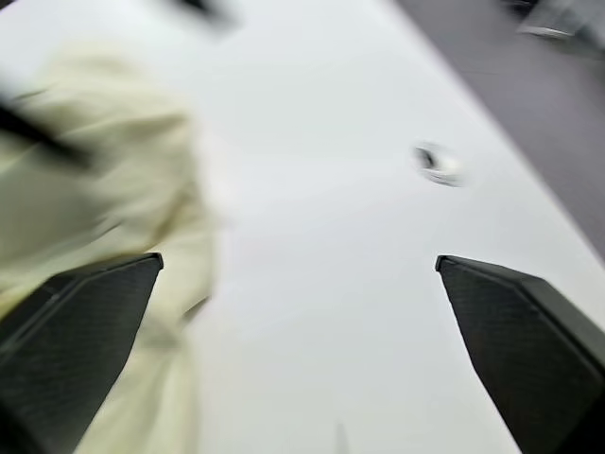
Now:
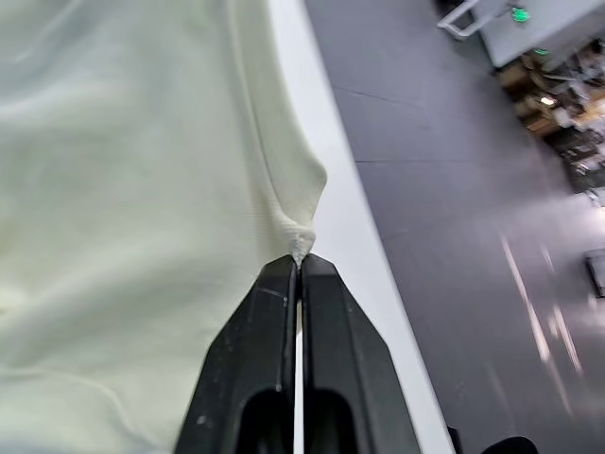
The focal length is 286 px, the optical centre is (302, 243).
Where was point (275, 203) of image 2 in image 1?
moved
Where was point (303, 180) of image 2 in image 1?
moved
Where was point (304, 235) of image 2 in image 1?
moved
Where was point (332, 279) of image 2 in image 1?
on the gripper
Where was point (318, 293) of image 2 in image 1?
on the gripper
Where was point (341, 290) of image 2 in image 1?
on the gripper
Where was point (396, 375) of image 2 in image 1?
on the gripper
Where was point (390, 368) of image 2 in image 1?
on the gripper
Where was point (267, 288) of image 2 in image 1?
on the gripper
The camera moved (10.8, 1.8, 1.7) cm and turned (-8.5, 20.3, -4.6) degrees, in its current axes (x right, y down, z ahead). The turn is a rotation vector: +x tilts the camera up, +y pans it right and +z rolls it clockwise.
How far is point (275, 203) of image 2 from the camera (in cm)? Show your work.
In image 1: it moved, so can't triangulate
Depth by eye ≈ 9.8 cm
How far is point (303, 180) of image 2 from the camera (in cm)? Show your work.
In image 1: it moved, so can't triangulate
Depth by eye ≈ 10.5 cm
